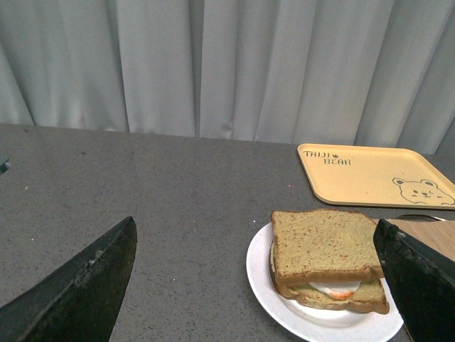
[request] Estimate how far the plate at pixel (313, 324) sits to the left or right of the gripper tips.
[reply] right: 0.087 meters
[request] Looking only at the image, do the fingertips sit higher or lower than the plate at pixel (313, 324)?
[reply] higher
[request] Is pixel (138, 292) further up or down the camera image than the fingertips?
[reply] down
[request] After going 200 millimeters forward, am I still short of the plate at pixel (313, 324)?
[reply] no
